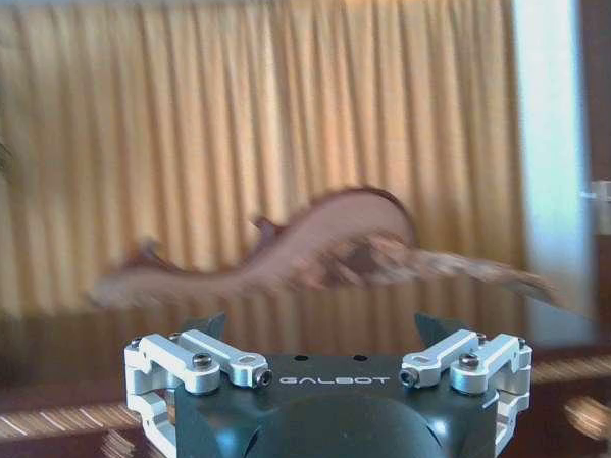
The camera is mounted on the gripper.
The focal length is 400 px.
Input: What's the distance to the point at (3, 121) from the camera position? (in m) Digits only.
Output: 2.44
Input: What's the distance to the point at (309, 33) from the camera position? (in m) Digits only.
Output: 2.57
Input: From the camera, how far is the point at (386, 56)? (in m) Digits only.
Output: 2.61
Input: how about the point at (357, 36), is it farther than 1 m from the camera
Answer yes or no.
Output: Yes.
Input: Report the point-to-point distance between the point at (3, 121) and the point at (357, 36). (in m) Digits only.
Output: 2.30
Input: Estimate the distance between the camera and the point at (122, 35). (in m) Digits only.
Output: 2.48
Input: What's the distance from my viewpoint to the point at (455, 199)? (in m) Digits only.
Output: 2.66
